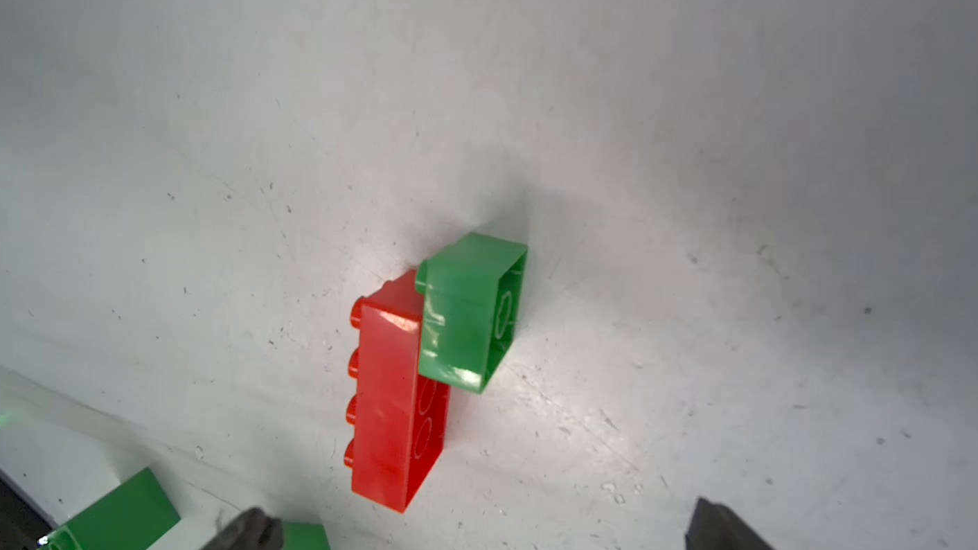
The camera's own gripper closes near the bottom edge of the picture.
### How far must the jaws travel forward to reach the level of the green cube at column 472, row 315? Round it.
4 centimetres

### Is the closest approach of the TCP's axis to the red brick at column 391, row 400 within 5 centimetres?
yes

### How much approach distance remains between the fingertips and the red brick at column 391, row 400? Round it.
5 centimetres

